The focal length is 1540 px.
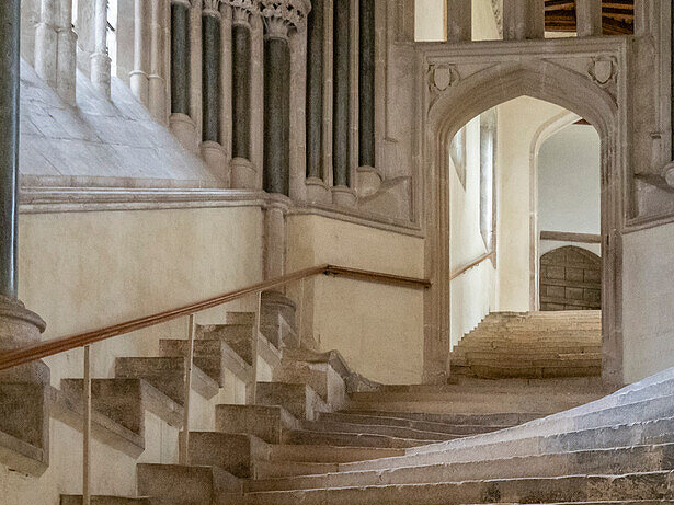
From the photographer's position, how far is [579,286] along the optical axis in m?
21.3

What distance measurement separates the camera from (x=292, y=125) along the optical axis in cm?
1021

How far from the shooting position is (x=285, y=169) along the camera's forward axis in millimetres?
10074

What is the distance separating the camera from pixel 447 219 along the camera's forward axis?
10833mm

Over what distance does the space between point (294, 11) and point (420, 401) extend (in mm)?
3131

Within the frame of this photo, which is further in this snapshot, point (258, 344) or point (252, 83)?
point (252, 83)

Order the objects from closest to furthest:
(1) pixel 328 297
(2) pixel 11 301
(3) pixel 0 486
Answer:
(3) pixel 0 486
(2) pixel 11 301
(1) pixel 328 297

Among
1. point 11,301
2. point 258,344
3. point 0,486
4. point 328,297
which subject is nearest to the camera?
point 0,486

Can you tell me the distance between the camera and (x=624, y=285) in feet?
33.2

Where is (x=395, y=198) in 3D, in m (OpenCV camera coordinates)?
(0.40, -0.37, 10.58)

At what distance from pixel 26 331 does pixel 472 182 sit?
10928 millimetres

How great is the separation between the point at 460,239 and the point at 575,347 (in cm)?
446

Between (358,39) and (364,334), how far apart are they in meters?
2.09

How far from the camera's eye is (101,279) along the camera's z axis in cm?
752

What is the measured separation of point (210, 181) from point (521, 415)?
2856 mm

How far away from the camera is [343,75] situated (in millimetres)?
10531

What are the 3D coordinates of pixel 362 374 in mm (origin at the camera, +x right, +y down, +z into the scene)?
(164, 792, 9993)

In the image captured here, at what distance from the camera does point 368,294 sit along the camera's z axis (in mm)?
10185

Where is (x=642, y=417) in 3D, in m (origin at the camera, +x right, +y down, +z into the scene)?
(1.16, 0.63, 5.84)

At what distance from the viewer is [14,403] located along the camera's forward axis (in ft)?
17.8

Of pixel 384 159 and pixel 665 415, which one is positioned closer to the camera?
pixel 665 415

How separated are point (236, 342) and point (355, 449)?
42.2 inches

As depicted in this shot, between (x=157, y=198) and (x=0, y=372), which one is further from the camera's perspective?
(x=157, y=198)
